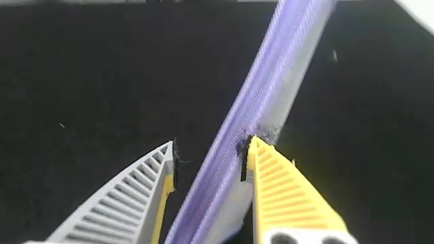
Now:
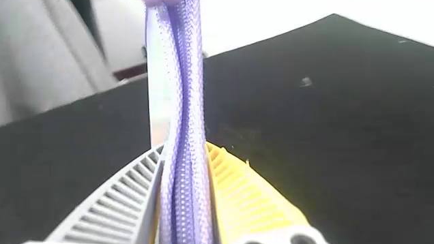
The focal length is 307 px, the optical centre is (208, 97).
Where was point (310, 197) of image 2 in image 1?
[301, 147]
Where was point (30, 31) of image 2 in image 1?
out of view
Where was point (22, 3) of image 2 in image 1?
out of view
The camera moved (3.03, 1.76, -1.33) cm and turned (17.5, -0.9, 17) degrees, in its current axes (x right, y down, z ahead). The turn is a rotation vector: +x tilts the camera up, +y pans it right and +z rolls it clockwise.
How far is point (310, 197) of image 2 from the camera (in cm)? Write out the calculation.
In image 1: (301, 147)
Lens distortion: small
With the camera's turn undone = (301, 147) rotated by (-17.5, 0.9, -17) degrees = (341, 216)
Disparity in x = 341 - 310 = 31 px
Pixels from centre = 341 - 208 = 133 px
Depth = (focal length * move right - pixels from centre * move ahead) / disparity = (307 * 3.03 - 133 * (-1.33)) / 31 = (930.21 - (-176.89)) / 31 = 1107.1 / 31 = 35.7 cm
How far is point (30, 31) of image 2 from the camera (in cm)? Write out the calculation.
In image 1: out of view, so can't triangulate
Depth ≈ 54.5 cm
